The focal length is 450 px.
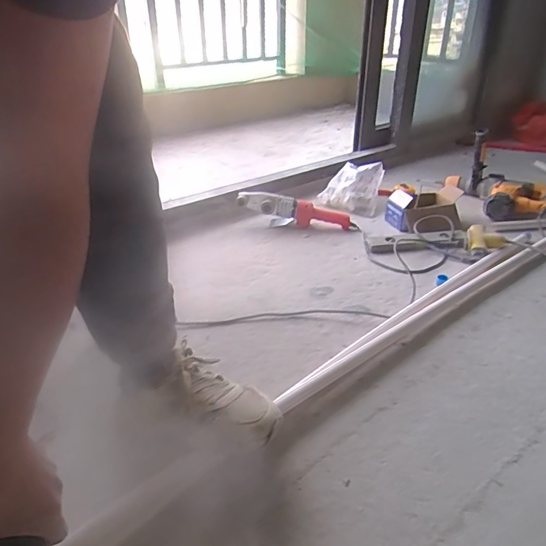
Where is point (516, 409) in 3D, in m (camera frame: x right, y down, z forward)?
(0.416, 0.232, 0.757)

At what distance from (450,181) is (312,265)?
0.790 metres

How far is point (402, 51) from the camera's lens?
1.718 m

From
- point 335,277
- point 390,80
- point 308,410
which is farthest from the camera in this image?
point 390,80

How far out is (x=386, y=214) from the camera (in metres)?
1.378

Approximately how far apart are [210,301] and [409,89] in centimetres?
123.9

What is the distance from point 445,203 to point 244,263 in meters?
0.673

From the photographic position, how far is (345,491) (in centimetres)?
62.6

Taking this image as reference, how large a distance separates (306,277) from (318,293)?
0.074 meters

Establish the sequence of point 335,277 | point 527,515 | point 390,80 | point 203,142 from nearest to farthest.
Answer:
1. point 527,515
2. point 335,277
3. point 390,80
4. point 203,142

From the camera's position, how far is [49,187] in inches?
12.40

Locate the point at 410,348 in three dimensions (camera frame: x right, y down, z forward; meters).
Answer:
(0.273, 0.150, 0.888)

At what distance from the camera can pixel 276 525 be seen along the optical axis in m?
0.578

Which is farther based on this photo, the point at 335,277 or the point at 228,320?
the point at 335,277

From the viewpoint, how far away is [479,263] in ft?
3.955

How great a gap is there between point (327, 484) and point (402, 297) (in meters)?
0.515

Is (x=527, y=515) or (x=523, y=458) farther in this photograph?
(x=523, y=458)

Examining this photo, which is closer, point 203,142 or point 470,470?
point 470,470

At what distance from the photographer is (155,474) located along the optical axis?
1.917ft

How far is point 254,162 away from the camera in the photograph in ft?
7.169

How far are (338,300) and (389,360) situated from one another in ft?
0.691

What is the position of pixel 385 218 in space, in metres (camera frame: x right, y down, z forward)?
(0.346, -0.167, 1.378)

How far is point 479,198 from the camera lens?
1502 mm
